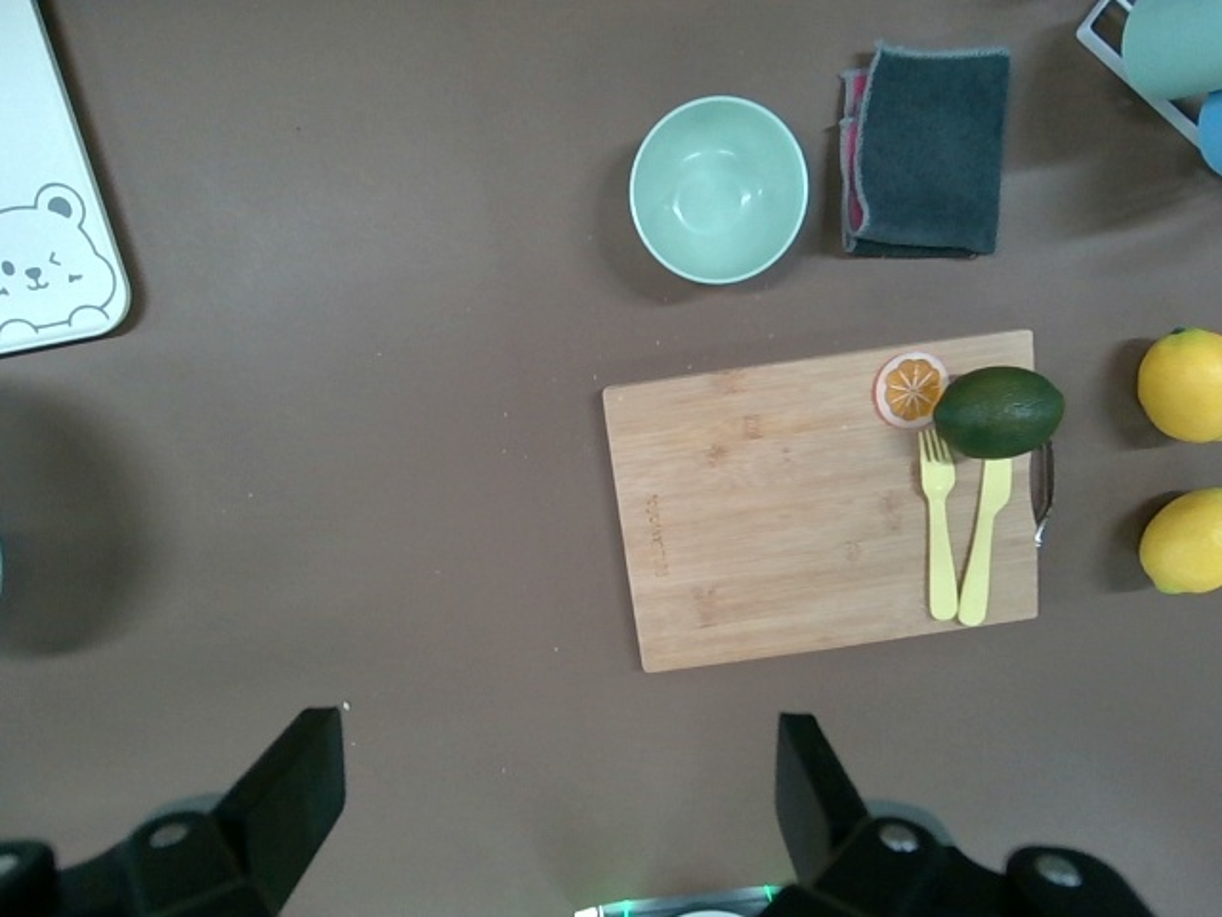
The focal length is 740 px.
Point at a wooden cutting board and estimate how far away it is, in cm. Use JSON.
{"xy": [770, 497], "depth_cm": 58.4}
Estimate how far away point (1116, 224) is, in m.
0.555
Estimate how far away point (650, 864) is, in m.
0.666
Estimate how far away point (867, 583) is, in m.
0.600
